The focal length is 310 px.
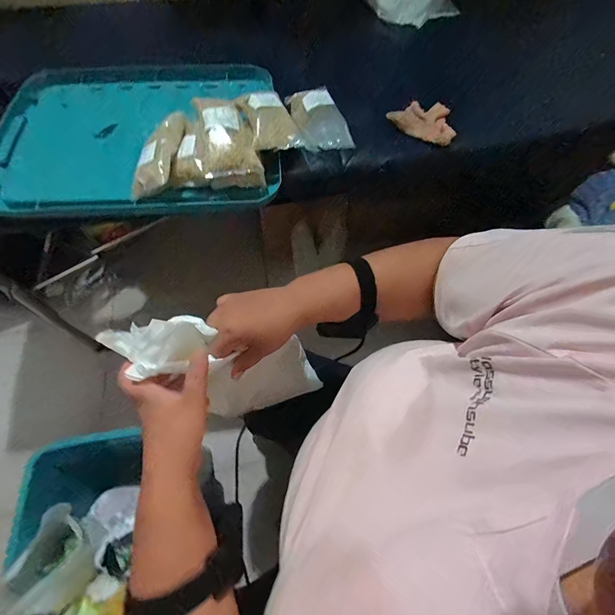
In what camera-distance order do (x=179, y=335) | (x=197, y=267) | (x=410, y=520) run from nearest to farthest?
(x=410, y=520) → (x=179, y=335) → (x=197, y=267)

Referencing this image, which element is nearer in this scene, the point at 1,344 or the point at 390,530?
the point at 390,530

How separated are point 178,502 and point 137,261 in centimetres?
106.5

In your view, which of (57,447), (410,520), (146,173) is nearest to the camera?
(410,520)

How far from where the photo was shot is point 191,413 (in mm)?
308

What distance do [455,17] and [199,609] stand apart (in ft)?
3.69

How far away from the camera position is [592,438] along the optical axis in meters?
0.16

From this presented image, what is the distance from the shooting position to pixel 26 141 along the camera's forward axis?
1.870 ft

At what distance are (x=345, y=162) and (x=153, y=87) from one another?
16.85 inches

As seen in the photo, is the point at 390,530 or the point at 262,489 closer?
the point at 390,530

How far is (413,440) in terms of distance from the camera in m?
0.26

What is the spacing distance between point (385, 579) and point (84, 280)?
1256 mm

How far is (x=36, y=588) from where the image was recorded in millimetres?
618

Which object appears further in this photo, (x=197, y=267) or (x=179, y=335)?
(x=197, y=267)

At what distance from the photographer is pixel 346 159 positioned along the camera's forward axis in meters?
0.59

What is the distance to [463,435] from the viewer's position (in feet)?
0.72

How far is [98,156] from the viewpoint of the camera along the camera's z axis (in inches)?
22.67

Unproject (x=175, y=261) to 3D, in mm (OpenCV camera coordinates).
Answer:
(-486, -168, 1153)

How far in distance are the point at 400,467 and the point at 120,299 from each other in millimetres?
1199

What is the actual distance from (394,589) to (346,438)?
136 mm

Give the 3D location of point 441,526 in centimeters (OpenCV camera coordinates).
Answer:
(8.4, 13.8, 19.8)

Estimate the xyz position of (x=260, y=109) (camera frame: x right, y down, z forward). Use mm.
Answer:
(-79, -336, 534)

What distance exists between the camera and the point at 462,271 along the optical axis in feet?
1.06
